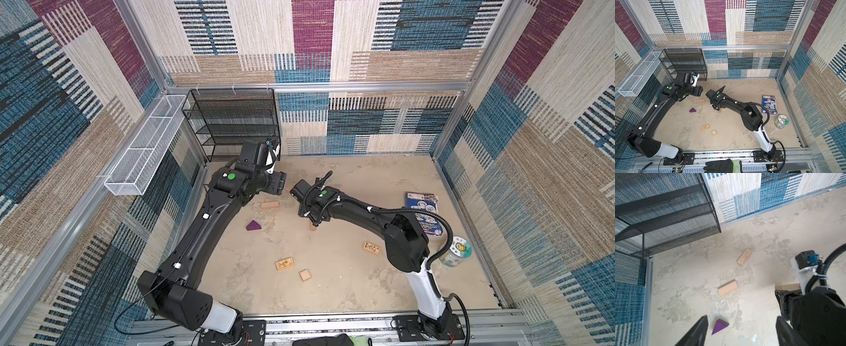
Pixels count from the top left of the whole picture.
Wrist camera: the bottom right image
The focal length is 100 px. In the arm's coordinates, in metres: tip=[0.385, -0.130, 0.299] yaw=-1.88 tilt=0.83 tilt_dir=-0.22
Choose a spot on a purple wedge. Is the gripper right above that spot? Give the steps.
Purple wedge: at (719, 326)
Going straight down, the gripper lands at: (748, 299)
Offset right in the image ≈ -0.094 m
Offset up in the image ≈ -0.074 m
Image right, in the arm's axes = (cos(yaw), sin(yaw)) = (cos(-1.88), sin(-1.88)) = (-0.304, -0.953)
Image up, in the arm's axes = (-sin(yaw), cos(yaw)) = (0.953, -0.304)
Move = offset right × image right + offset up × image up = -0.094 × (-0.304, -0.953) + (-0.074) × (0.953, -0.304) = (-0.042, 0.112) m
New position = tip + move = (0.385, -0.130) + (-0.042, 0.112) = (0.343, -0.018) m
Distance to move = √((-0.042)² + 0.112²) = 0.120 m
Lined up (within 0.02 m)? 0.120 ≥ 0.02, so no
